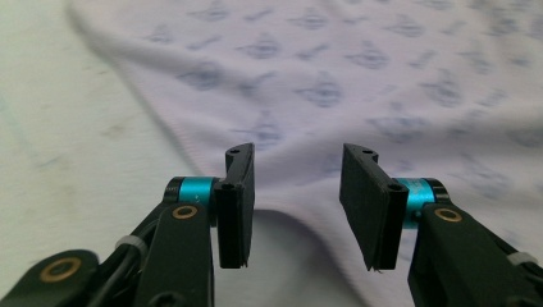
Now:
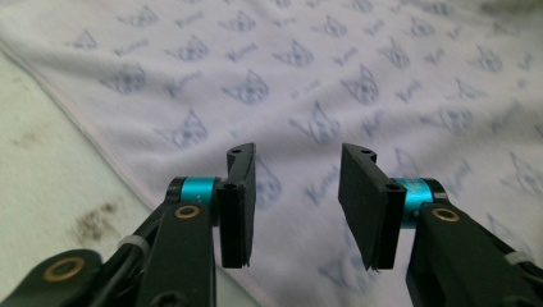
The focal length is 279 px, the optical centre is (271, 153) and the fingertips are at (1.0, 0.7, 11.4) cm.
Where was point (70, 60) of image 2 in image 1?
[150, 54]
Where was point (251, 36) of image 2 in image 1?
[321, 34]
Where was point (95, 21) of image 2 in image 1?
[169, 15]
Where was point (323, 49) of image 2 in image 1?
[398, 50]
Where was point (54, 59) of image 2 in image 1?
[135, 53]
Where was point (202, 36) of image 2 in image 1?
[273, 33]
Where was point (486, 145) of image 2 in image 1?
out of view
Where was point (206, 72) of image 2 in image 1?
[279, 71]
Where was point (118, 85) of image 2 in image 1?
[194, 81]
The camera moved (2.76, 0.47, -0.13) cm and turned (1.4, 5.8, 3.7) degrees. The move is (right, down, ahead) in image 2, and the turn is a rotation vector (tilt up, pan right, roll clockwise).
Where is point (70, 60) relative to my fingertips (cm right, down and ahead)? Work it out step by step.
In image 1: (150, 54)
Lens distortion: small
With the camera's turn undone = (150, 54) rotated by (-1.4, -5.8, -3.7) degrees = (110, 66)
Disparity in x = 110 - 70 = 40 px
Pixels from centre = 110 - 271 = -161 px
Depth = (focal length × move right - pixels from centre × move ahead) / disparity = (279 × 2.76 - (-161) × (-0.13)) / 40 = (770.04 - 20.93) / 40 = 749.11 / 40 = 18.7 cm
Right of the camera ≈ -13.6 cm
Down from the camera ≈ -6.4 cm
From the fingertips = (right, down, depth) - fingertips = (-13.6, -6.4, 18.7) - (1.0, 0.7, 11.4) = (-14.6, -7.1, 7.3) cm
Between the fingers? no
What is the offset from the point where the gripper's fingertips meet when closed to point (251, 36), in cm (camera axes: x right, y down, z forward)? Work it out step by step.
In image 1: (321, 34)
Lens distortion: small
With the camera's turn undone = (321, 34) rotated by (-1.4, -5.8, -3.7) degrees = (285, 41)
Disparity in x = 285 - 251 = 34 px
Pixels from centre = 285 - 271 = 14 px
Depth = (focal length × move right - pixels from centre × move ahead) / disparity = (279 × 2.76 - 14 × (-0.13)) / 34 = (770.04 - (-1.82)) / 34 = 771.86 / 34 = 22.7 cm
Right of the camera = (x - centre x) × depth / focal length = (251 - 271) × 22.7 / 279 = -1.6 cm
Down from the camera = (y - centre y) × depth / focal length = (36 - 153) × 22.7 / 279 = -9.5 cm
From the fingertips = (right, down, depth) - fingertips = (-1.6, -9.5, 22.7) - (1.0, 0.7, 11.4) = (-2.6, -10.2, 11.3) cm
Between the fingers? no
